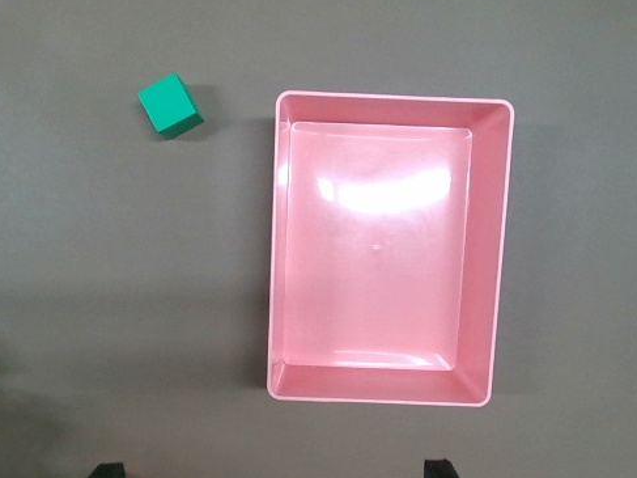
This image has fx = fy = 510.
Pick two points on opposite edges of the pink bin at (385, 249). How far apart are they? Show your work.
Actual size: about 32.5 cm
Edges: (382, 402), (395, 97)
Apparent size = sqrt((395 - 382)^2 + (402 - 97)^2) = 305 px
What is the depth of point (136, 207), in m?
0.62
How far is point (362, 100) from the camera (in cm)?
52.4
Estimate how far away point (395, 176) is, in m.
0.61
